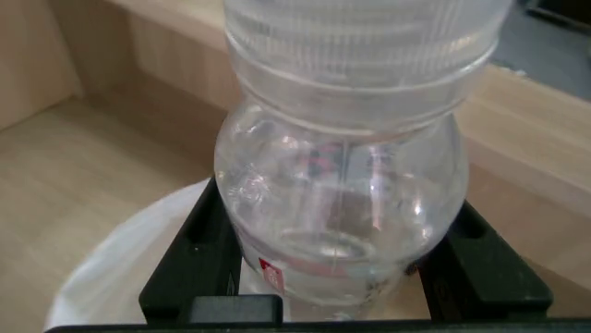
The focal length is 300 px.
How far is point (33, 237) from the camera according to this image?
34.6cm

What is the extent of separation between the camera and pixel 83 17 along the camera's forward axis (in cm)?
43.5

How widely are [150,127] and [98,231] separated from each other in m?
0.187

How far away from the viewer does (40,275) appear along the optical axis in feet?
1.061

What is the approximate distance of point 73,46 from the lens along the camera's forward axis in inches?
18.80

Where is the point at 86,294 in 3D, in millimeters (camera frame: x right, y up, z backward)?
(-188, -117, -269)

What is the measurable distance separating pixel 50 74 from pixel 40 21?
78mm

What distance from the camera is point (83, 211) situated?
377 millimetres

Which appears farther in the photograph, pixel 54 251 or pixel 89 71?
pixel 89 71

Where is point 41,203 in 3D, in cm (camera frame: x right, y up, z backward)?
(-31.6, -4.9, -37.1)

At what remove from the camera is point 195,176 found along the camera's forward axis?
1.469 feet

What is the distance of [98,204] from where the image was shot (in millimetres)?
388

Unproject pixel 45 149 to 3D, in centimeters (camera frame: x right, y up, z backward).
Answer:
(-35.2, 2.2, -42.1)

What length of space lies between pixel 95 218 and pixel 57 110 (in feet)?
0.706

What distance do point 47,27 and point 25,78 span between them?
8.3 centimetres

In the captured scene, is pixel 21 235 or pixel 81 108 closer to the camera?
pixel 21 235

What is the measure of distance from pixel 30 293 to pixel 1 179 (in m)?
0.166

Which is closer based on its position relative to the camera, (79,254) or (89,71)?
(79,254)

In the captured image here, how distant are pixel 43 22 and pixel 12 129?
0.537ft

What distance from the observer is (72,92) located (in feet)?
1.653

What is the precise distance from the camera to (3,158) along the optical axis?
0.397m
